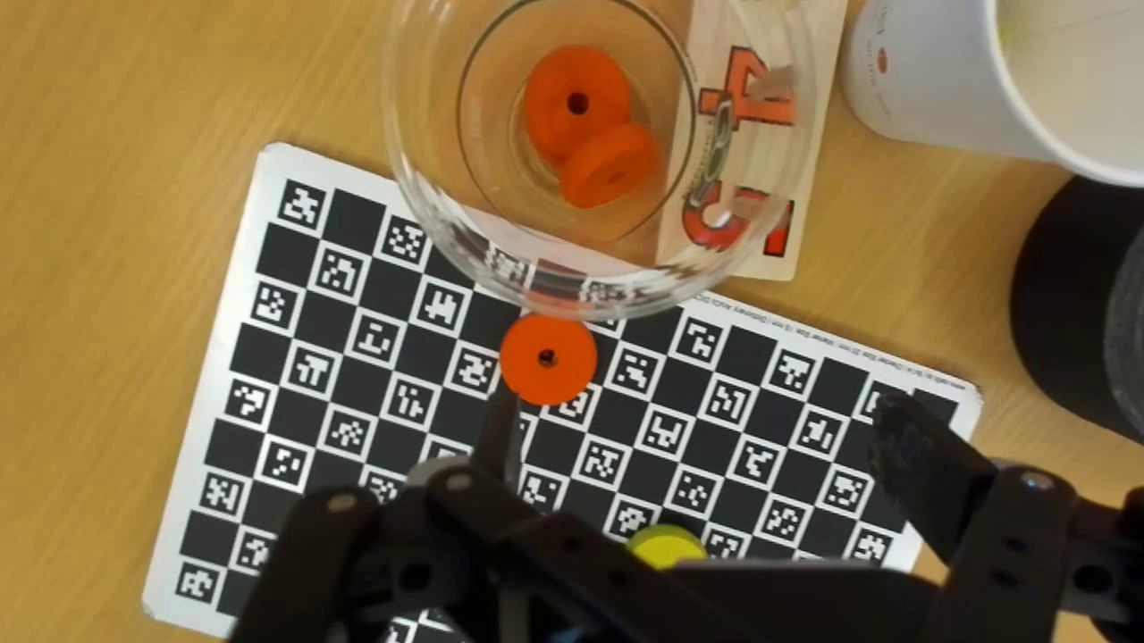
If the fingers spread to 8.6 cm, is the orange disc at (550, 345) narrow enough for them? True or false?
True
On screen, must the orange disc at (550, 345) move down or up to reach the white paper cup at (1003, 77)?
up
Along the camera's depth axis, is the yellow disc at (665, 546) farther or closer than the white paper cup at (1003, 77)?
farther
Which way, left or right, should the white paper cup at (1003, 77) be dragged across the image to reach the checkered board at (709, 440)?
left
